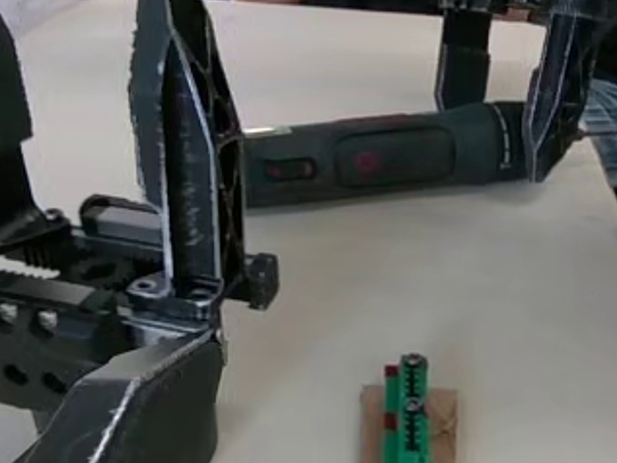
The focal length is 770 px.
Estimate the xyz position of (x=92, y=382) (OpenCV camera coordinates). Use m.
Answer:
(-0.022, 0.015, 0.081)

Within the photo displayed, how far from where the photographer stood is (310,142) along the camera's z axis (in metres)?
0.348

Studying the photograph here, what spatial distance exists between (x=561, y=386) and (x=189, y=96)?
0.153m

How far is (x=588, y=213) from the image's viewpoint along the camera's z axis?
1.125ft

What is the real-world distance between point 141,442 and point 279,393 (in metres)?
0.171

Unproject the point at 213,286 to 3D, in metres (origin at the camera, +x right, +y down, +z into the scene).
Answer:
(-0.022, 0.013, 0.183)

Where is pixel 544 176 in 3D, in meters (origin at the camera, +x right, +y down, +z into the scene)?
(0.114, -0.028, 0.366)

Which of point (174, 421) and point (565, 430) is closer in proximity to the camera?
point (174, 421)

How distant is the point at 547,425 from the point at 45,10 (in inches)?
20.63

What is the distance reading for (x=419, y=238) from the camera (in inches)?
12.80

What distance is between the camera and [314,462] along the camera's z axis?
219 millimetres

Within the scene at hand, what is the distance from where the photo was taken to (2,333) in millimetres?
186

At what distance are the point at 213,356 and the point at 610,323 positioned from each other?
21.4 cm

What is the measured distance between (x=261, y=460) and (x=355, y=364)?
1.93 inches

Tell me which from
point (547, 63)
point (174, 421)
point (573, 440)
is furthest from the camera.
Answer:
point (547, 63)

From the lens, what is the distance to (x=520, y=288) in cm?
29.3

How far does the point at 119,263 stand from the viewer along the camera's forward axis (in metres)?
0.207

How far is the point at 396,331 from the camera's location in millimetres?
269

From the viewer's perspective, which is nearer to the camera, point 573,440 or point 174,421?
point 174,421

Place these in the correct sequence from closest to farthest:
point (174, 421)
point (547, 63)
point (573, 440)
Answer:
1. point (174, 421)
2. point (573, 440)
3. point (547, 63)

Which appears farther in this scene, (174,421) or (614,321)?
(614,321)

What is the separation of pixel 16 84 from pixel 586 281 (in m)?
0.212

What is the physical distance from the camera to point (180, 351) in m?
0.091
